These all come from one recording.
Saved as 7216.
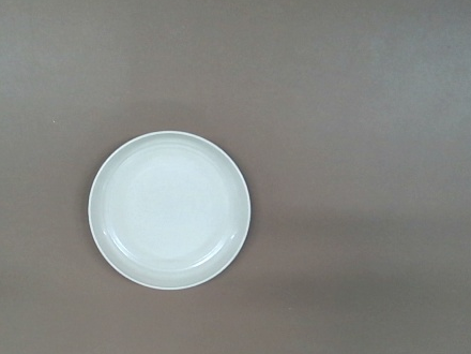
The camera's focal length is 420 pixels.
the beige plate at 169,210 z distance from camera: 53 cm
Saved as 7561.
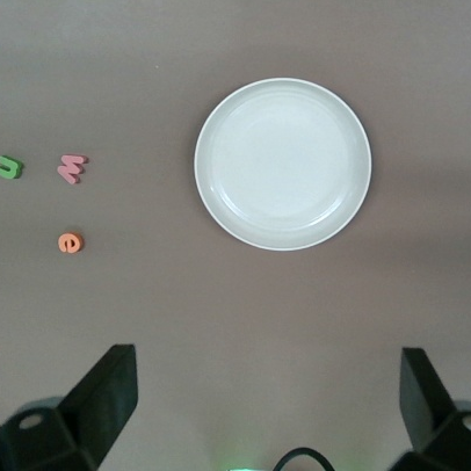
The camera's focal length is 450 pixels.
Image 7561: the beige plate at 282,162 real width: 20 cm
